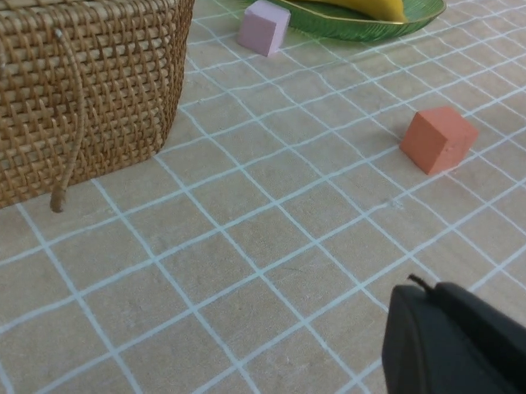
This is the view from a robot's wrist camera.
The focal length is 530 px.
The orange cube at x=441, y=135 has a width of 5.2 cm.
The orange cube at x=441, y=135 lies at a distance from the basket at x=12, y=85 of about 30.4 cm.
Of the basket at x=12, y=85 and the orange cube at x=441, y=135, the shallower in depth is the basket.
